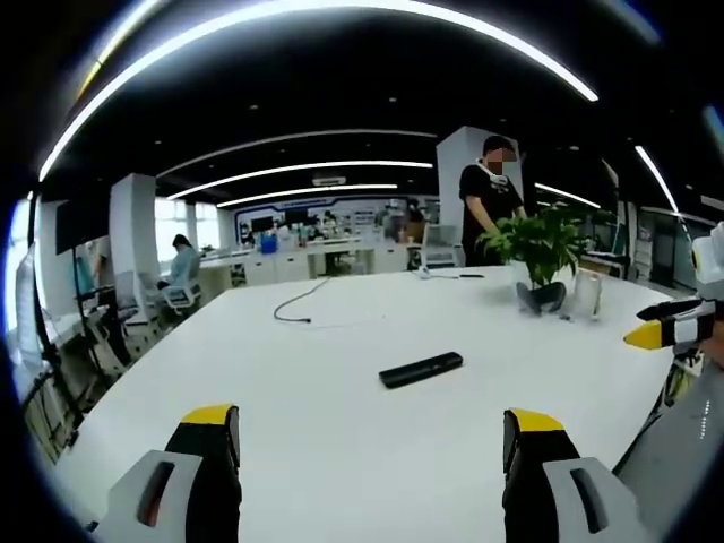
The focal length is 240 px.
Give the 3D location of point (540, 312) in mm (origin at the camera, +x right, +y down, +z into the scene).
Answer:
(481, 62, 576)

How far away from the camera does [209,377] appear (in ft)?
1.203

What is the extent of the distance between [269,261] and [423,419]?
9.019ft

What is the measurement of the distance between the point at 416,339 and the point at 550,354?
0.295 m

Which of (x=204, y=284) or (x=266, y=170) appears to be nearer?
(x=204, y=284)

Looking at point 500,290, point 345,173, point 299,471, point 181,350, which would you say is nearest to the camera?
point 299,471

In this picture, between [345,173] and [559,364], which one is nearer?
[559,364]

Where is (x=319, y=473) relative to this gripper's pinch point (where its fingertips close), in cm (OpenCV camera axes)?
(-5.8, 14.8, 7.7)

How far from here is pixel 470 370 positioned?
0.378 metres

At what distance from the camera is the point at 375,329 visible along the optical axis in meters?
0.575

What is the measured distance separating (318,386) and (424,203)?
5723 mm

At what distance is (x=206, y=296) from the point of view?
2743mm

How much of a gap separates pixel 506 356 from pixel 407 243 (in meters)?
2.674

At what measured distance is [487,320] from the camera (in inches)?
22.45

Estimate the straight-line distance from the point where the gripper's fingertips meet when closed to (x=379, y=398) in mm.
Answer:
235

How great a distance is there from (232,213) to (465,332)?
6.556 m

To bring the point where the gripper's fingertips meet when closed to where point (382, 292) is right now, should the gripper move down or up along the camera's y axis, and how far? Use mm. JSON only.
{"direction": "up", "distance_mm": 47}

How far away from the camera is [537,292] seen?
62.0cm

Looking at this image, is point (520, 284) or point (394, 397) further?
point (520, 284)

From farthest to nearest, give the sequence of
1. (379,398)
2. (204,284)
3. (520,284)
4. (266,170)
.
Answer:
(266,170) → (204,284) → (520,284) → (379,398)

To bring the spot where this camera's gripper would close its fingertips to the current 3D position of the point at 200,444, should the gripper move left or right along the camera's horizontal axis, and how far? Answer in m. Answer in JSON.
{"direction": "left", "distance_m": 0.064}

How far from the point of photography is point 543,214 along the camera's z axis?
60.4 cm

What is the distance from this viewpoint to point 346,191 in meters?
5.307

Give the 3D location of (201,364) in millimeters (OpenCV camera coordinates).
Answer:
(-378, 160, 406)

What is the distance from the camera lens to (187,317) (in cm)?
211.9

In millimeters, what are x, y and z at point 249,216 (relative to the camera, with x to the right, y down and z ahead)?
(-3140, -1877, 5196)

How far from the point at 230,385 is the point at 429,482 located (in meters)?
0.360
